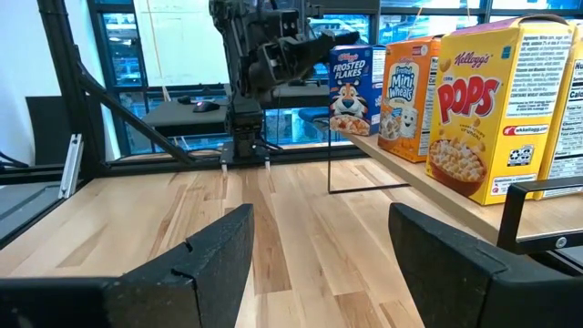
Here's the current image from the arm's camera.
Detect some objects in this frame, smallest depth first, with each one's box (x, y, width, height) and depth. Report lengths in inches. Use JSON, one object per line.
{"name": "yellow cereal box", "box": [426, 15, 148, 190], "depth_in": 7.5}
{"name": "wooden shelf", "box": [344, 134, 239, 109], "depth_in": 7.5}
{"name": "yellow cereal box", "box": [378, 36, 63, 126], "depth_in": 11.6}
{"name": "blue cereal box", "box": [329, 46, 56, 90], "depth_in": 16.4}
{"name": "black desk", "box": [143, 85, 186, 53], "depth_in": 43.5}
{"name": "black computer mouse", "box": [193, 101, 27, 11], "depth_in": 49.1}
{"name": "whiteboard", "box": [134, 0, 95, 87], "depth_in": 118.9}

